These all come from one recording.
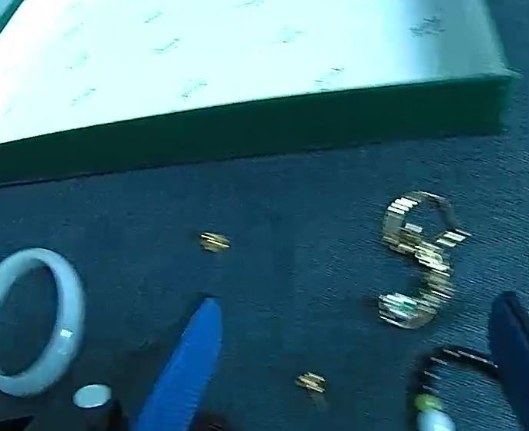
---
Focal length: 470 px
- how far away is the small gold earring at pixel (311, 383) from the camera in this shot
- It's roughly 0.146 m from the lens.
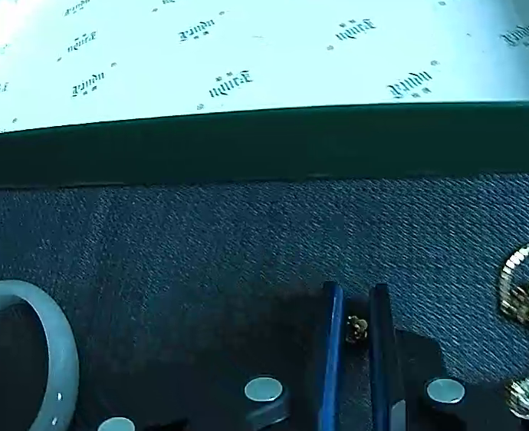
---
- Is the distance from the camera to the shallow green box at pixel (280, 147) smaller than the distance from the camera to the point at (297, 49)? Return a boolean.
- true
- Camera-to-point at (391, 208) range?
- Looks like 0.143 m.
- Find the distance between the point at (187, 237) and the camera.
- The depth is 0.155 m.
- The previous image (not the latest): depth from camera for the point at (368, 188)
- It's 0.179 m away.
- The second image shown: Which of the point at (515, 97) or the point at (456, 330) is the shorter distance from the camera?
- The point at (456, 330).
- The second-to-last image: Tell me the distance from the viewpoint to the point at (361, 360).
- The camera is 0.147 m from the point at (361, 360).
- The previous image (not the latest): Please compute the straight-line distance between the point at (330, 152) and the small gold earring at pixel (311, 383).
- Roughly 0.094 m.
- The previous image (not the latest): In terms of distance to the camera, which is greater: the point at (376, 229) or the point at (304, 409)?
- That's the point at (376, 229).
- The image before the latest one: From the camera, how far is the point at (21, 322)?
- I'd estimate 0.194 m.
